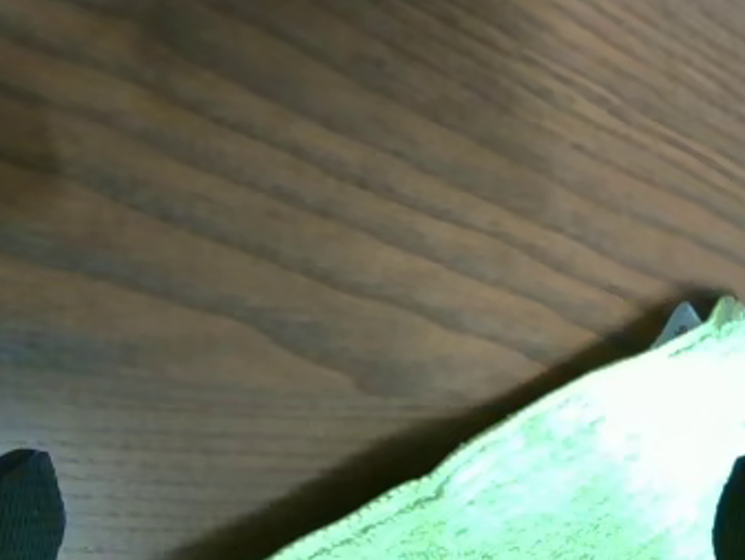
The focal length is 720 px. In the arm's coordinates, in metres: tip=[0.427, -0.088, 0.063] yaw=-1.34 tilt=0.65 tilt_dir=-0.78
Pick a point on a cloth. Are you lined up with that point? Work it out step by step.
Cloth: at (544, 538)
Spot straight below the gripper: (196, 357)
Offset right in the picture ≈ 0.104 m
Offset up in the picture ≈ -0.072 m
Picture right, in the arm's axes = (cos(yaw), sin(yaw)) = (cos(-1.34), sin(-1.34)) = (0.229, -0.973)
Picture up, in the arm's axes = (-sin(yaw), cos(yaw)) = (0.973, 0.229)
Move = offset right × picture right + offset up × picture up = 0.104 × (0.229, -0.973) + (-0.072) × (0.973, 0.229) = (-0.046, -0.118) m
Target = tip + move = (0.427, -0.088) + (-0.046, -0.118) = (0.381, -0.206) m
Length of the move = √((-0.046)² + (-0.118)²) = 0.127 m
Lined up (within 0.02 m)? 0.127 ≥ 0.02, so no
